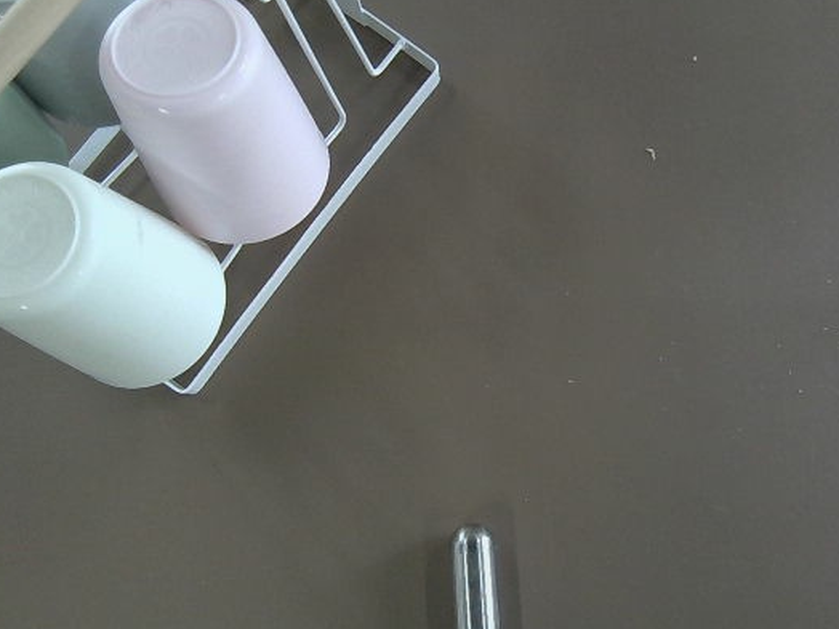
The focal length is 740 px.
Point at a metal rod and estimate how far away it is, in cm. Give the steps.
Location: (471, 543)
Edges: (457, 624), (499, 622)
Apparent size = √((499 − 457)² + (624 − 622)²) = 42 px
Real size ≈ 2.1 cm
Depth = focal length × real size / apparent size = 740 × 2.1 / 42 = 37.0 cm
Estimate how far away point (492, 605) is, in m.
0.375
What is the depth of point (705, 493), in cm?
40.0
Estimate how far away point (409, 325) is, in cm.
40.8
